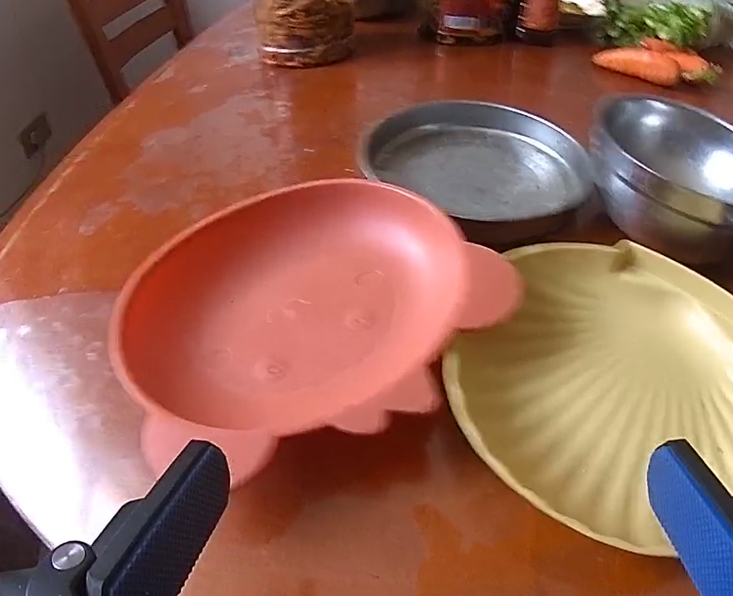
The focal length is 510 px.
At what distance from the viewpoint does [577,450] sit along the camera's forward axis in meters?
0.175

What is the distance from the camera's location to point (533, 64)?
1.497ft

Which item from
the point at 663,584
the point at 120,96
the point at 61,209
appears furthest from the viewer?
the point at 120,96

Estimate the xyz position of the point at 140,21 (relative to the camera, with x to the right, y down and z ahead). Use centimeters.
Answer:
(-57.8, -66.2, 103.2)

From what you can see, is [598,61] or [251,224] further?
[598,61]

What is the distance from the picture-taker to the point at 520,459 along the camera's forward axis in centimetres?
16.9

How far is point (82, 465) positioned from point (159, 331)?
6.9 centimetres

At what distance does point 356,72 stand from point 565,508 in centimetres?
40.7

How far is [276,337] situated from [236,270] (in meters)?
0.046

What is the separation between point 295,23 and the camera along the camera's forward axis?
42.3 centimetres

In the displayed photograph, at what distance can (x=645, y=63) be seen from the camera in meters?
0.424

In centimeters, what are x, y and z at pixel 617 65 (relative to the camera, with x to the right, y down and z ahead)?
(25.1, -24.3, 44.2)

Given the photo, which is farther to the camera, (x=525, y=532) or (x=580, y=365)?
(x=580, y=365)

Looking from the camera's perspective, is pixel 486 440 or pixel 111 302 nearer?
pixel 486 440

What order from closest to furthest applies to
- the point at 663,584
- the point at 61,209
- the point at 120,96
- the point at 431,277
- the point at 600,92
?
the point at 663,584 < the point at 431,277 < the point at 61,209 < the point at 600,92 < the point at 120,96

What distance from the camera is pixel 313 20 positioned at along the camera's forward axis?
16.64 inches

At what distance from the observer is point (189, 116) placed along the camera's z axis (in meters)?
0.397

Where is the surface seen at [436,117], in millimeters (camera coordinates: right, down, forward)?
(47, -127, 340)

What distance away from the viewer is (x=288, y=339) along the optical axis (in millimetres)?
222

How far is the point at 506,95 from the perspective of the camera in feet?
1.316

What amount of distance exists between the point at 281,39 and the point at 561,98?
0.265 metres

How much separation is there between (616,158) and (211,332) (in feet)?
0.684

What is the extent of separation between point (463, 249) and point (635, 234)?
10.0 cm
